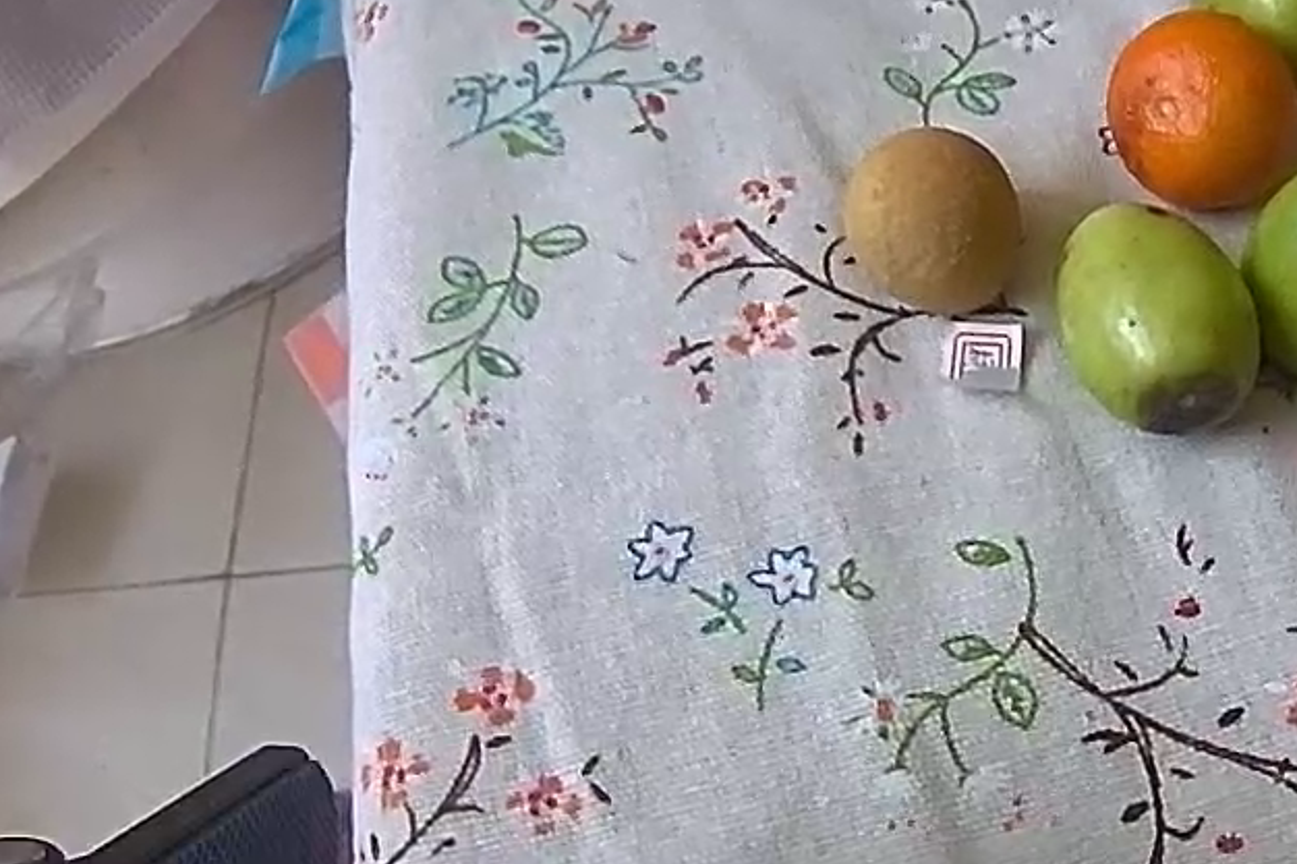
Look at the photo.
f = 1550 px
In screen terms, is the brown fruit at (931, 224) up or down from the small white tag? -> Up
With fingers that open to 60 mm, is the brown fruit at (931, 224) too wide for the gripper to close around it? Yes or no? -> No
